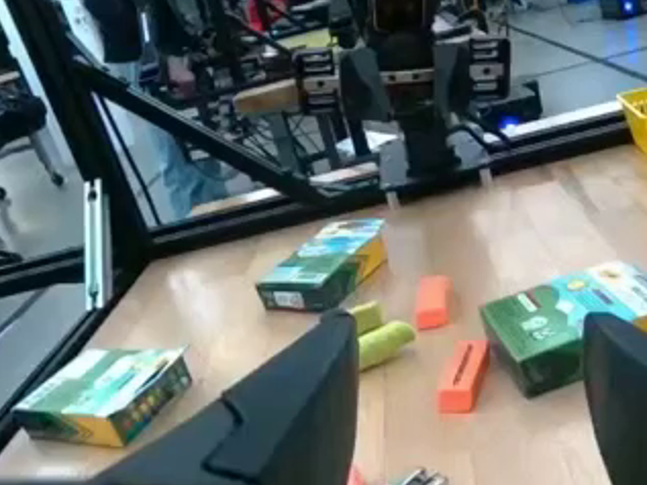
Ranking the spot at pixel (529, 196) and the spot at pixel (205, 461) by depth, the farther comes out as the spot at pixel (529, 196).
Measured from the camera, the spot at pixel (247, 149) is 74.8 cm away.
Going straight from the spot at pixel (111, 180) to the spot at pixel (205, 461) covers 75.0 cm.
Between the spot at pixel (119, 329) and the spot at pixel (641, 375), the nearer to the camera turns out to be the spot at pixel (641, 375).
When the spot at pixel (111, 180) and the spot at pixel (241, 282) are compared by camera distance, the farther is the spot at pixel (111, 180).
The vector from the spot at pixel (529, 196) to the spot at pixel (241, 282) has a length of 29.6 cm.
